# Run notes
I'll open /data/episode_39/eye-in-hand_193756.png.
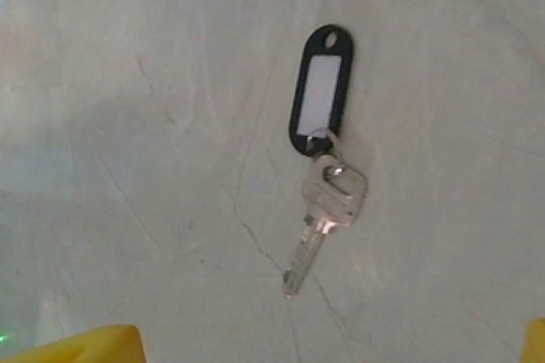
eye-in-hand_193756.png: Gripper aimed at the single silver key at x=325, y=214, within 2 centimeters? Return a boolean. false
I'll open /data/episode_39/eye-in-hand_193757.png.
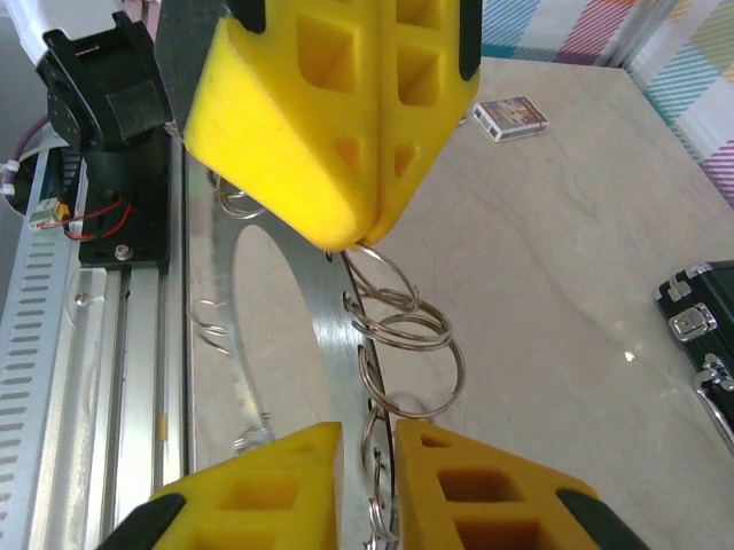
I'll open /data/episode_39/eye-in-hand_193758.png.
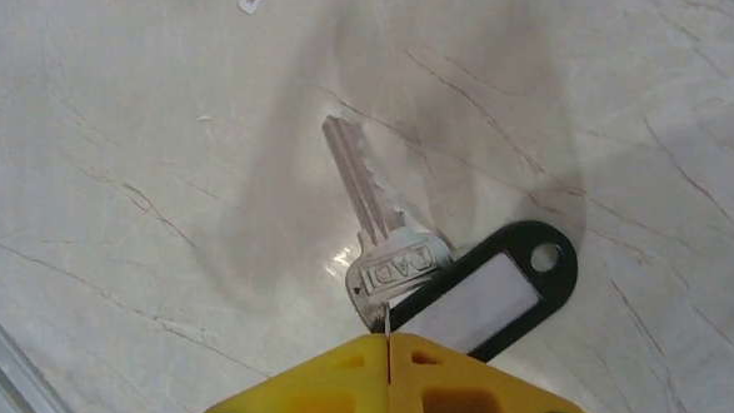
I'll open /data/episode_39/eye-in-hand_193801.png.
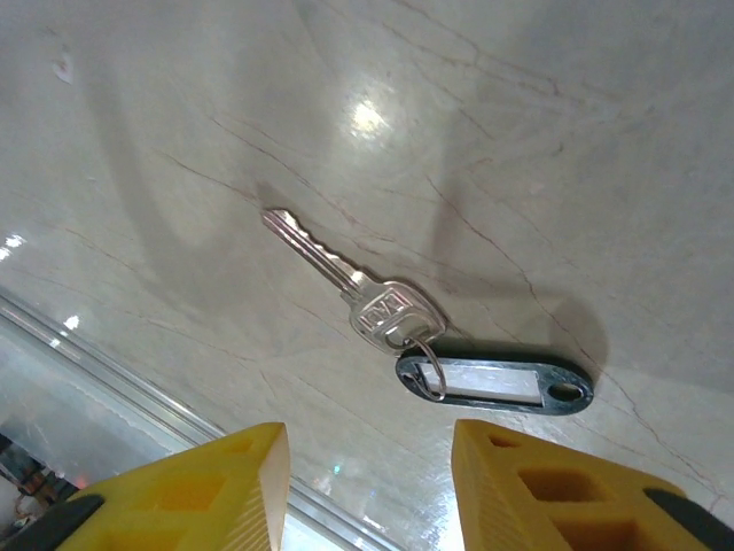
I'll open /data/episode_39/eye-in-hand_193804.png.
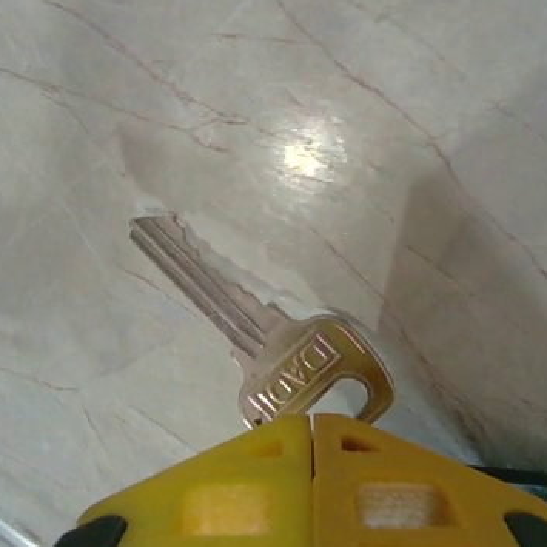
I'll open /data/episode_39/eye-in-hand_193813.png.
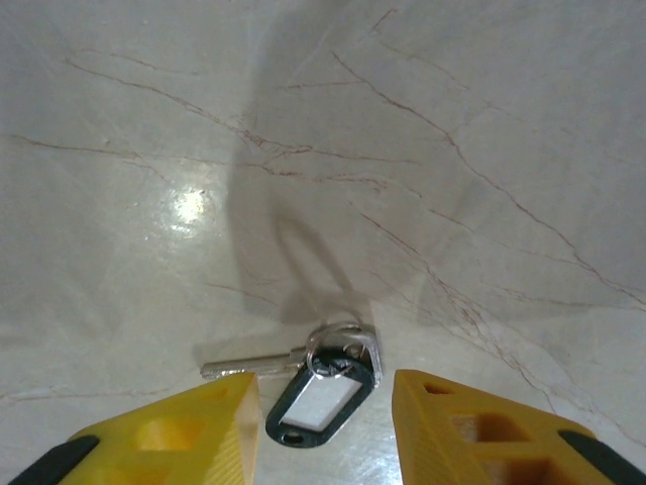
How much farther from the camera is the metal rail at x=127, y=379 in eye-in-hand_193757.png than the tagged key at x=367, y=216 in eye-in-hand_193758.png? 22.0 centimeters
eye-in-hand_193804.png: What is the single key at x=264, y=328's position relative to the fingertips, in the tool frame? left 0.8 centimeters; up 0.8 centimeters; forward 2.1 centimeters
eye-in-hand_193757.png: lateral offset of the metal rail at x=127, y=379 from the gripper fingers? left 17.9 centimeters
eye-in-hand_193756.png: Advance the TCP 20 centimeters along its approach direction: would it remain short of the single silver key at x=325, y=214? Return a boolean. false
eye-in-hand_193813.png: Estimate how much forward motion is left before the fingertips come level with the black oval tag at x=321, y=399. approx. 2.1 centimeters
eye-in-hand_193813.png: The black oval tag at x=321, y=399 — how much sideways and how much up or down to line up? left 0.1 centimeters; down 2.5 centimeters
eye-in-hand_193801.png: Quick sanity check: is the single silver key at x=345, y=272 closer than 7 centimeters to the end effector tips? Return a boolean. true
